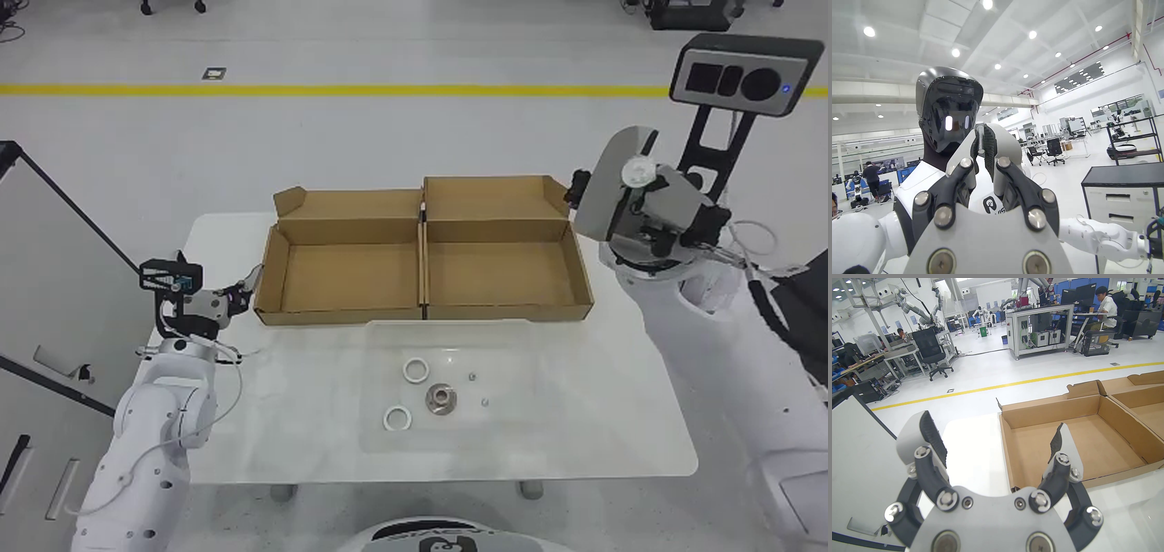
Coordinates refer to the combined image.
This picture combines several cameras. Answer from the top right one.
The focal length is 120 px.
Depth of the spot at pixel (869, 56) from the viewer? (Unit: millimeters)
2705 millimeters
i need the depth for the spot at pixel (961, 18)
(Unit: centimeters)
249.1 centimeters
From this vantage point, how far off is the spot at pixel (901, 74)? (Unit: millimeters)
3452 millimeters
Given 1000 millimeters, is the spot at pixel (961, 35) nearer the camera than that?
no
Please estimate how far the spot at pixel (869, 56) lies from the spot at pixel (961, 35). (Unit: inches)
86.6 inches
